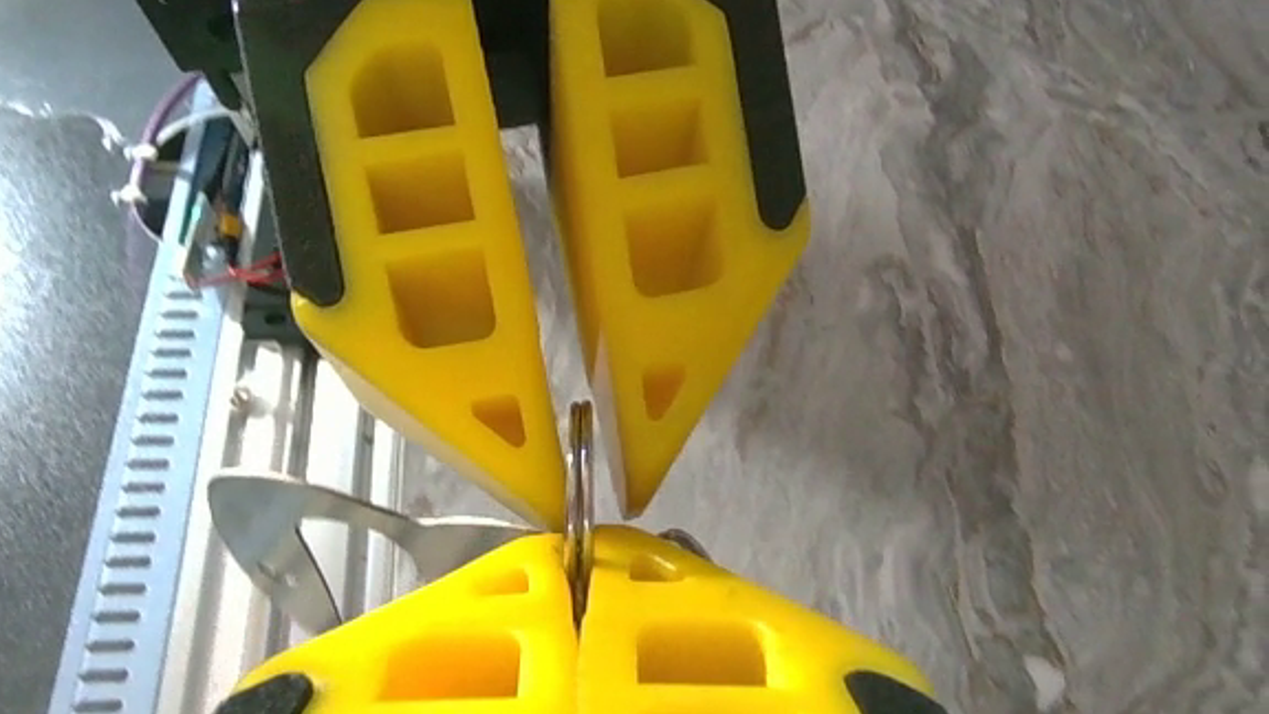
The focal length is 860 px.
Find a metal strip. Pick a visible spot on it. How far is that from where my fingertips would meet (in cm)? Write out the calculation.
Where the fingertips would meet: pixel (576, 578), depth ≈ 9.3 cm
Metal strip: pixel (120, 615), depth ≈ 35.6 cm
Forward = object depth - fingertip depth = 35.6 - 9.3 = 26.3 cm
Right of the fingertips ≈ -18.8 cm
Down from the fingertips ≈ 11.6 cm
Straight-line distance = √(forward² + right² + down²) = √(26.3² + (-18.8)² + 11.6²) = 34.3 cm
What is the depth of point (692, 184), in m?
0.10
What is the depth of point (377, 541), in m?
0.38
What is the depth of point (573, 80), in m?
0.10
